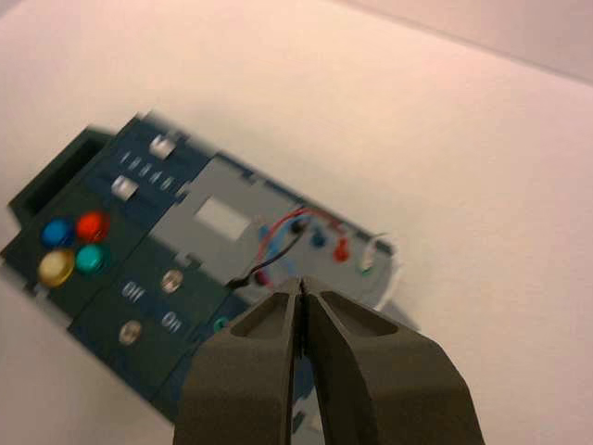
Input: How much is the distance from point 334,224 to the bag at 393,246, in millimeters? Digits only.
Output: Bag not visible.
Input: depth from camera for the red button at 93,225
Report lengths in millimeters. Digits only.
Output: 355
Input: From where this photo was taken, how far away is point 74,410, in millimeters? Digits only.
Output: 376
Input: What's the depth of point 175,355 in this frame, in millimeters? Digits only.
Output: 313
